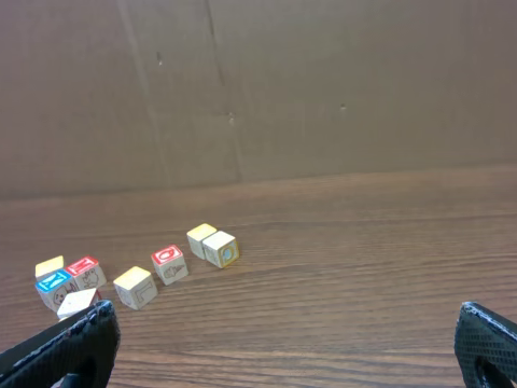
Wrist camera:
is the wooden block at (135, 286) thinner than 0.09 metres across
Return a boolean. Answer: true
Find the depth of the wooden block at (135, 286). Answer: Maybe 0.367 metres.
